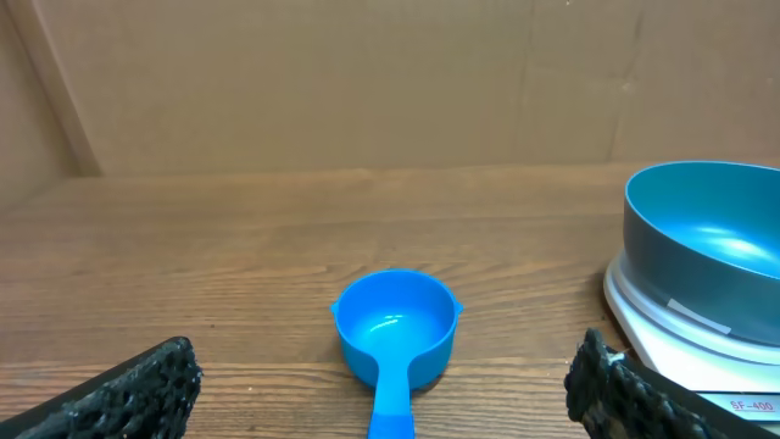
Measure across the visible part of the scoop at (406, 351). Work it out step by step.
Physical size ≈ 7.2 cm
Edge pixels: (350, 368), (453, 338)
Size in pixels = sqrt((453 - 350)^2 + (368 - 338)^2) = 107 px
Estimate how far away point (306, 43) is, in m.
0.532
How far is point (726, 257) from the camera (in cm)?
32.4
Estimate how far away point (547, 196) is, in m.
0.509
